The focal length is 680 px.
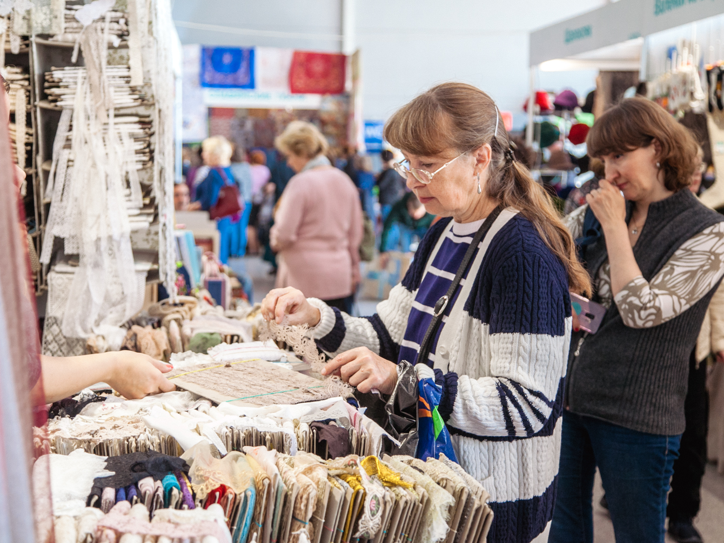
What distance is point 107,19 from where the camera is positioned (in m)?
2.35

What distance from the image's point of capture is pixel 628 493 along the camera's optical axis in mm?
1932

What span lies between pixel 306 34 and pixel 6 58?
9917 mm

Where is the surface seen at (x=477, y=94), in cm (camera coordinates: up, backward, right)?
(39, -150, 26)

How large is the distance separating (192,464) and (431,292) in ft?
2.30

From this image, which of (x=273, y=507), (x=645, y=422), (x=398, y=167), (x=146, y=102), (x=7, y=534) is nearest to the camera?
(x=7, y=534)

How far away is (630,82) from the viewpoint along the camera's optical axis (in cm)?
516

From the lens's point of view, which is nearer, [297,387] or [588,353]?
[297,387]

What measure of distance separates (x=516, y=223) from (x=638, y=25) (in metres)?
3.49

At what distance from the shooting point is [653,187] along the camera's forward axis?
2096 millimetres

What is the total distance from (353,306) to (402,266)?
198 cm

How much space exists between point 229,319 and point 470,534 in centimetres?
168

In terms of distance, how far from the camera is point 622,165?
6.91 feet

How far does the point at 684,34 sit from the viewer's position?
4450mm

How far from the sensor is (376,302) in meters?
8.05

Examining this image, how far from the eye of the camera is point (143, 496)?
1.06m

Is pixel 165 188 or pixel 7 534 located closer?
pixel 7 534

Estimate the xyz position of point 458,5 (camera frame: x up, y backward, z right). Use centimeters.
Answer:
(477, -1214, 173)

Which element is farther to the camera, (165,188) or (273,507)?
(165,188)

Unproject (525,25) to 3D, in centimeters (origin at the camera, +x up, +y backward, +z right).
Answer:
(450, -1238, 300)

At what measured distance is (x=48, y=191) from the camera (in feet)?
7.88

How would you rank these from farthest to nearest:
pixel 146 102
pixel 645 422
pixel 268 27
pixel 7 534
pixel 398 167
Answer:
pixel 268 27
pixel 146 102
pixel 645 422
pixel 398 167
pixel 7 534

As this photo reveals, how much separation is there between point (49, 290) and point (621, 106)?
6.74ft
